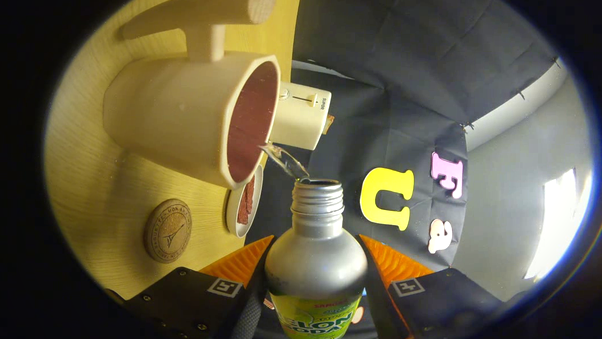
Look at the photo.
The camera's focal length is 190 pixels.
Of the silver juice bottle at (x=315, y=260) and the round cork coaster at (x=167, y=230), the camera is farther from the round cork coaster.
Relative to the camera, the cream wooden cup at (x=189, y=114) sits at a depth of 0.057 m.
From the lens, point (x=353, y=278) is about 0.086 m away.
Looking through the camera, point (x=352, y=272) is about 0.088 m away.
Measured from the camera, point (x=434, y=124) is 1.006 m away.
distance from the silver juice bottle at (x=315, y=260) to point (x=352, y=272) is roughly 0.023 m
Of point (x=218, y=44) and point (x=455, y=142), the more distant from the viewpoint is point (x=455, y=142).
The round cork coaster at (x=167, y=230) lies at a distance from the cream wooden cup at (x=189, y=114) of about 0.176 m.
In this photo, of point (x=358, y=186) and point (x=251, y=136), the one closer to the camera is point (x=251, y=136).
